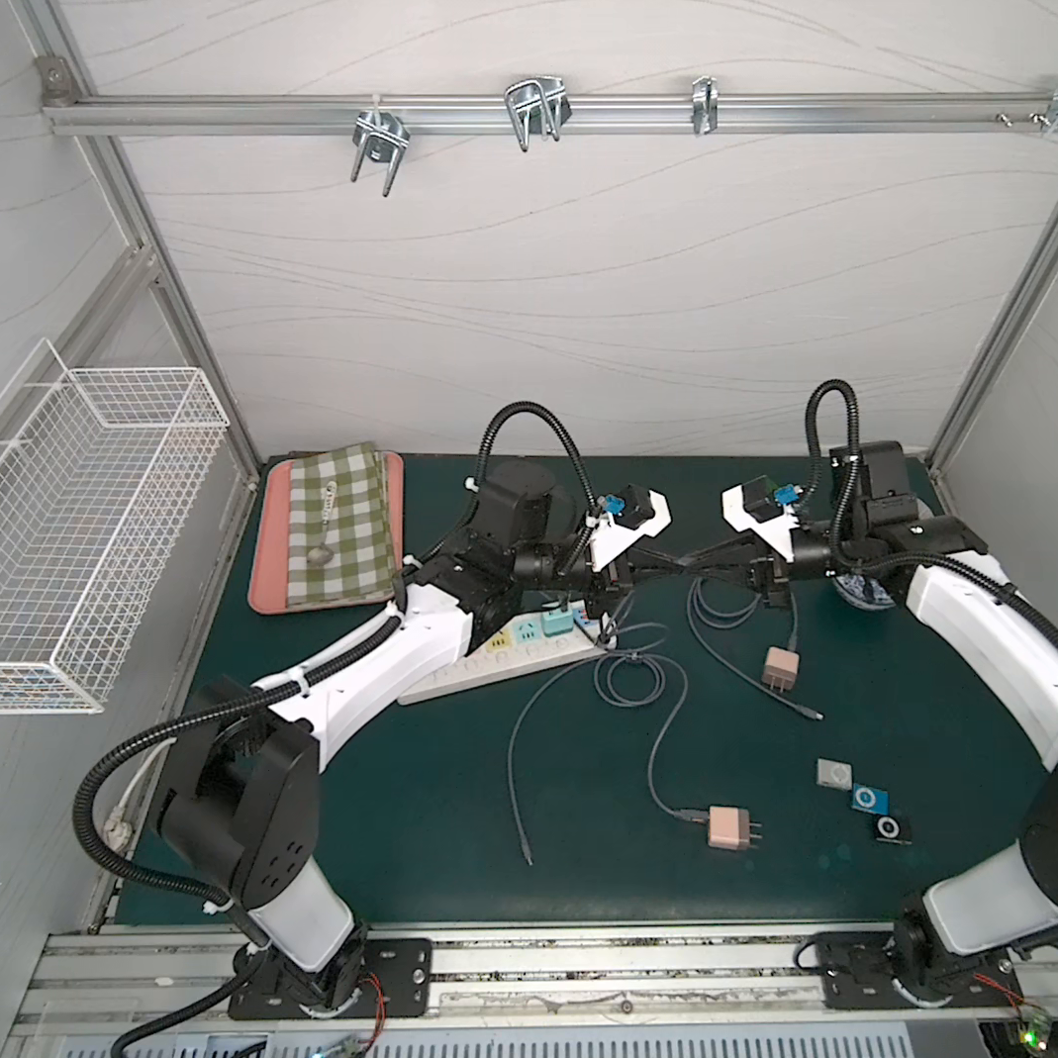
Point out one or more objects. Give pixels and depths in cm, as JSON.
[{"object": "grey cable on teal charger", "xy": [513, 806], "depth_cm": 87.4}, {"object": "pink charger", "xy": [729, 827], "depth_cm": 82.8}, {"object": "silver mp3 player", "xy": [829, 773], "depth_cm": 89.0}, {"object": "green checkered cloth", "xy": [362, 534], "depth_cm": 111.6}, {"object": "white wire basket", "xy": [28, 573], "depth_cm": 69.3}, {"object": "grey cable on rear charger", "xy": [692, 588], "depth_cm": 106.0}]
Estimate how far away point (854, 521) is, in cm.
66.4
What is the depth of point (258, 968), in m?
0.753
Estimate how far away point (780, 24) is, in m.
0.789
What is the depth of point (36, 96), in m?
0.773
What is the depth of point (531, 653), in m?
0.973
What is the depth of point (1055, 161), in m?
0.896
